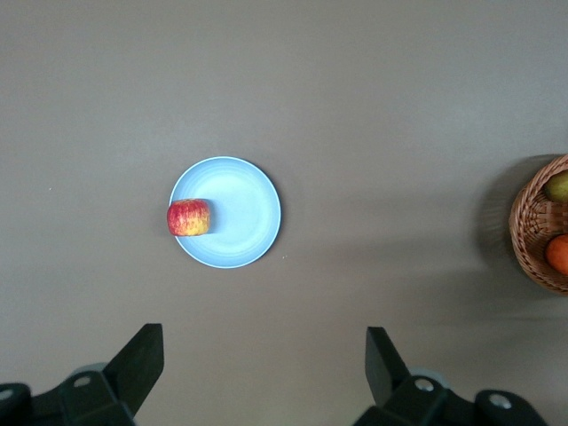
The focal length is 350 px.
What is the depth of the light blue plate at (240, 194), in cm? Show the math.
Actual size ≈ 19.9 cm
Edges: (216, 157), (236, 267)
Apparent size = sqrt((236 - 216)^2 + (267 - 157)^2) = 112 px
Depth = focal length * actual size / apparent size = 350 * 19.9 / 112 = 62.2 cm
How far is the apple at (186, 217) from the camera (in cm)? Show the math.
Actual size ≈ 7.0 cm
Edges: (167, 217), (209, 217)
Apparent size = 209 - 167 = 42 px
Depth = focal length * actual size / apparent size = 350 * 7.0 / 42 = 58.3 cm
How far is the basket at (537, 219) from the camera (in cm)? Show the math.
Actual size ≈ 18.5 cm
Edges: (538, 171), (538, 283)
Apparent size = 283 - 171 = 112 px
Depth = focal length * actual size / apparent size = 350 * 18.5 / 112 = 57.8 cm
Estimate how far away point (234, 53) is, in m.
0.59
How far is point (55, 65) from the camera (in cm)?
61.0
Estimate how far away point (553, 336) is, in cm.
63.7
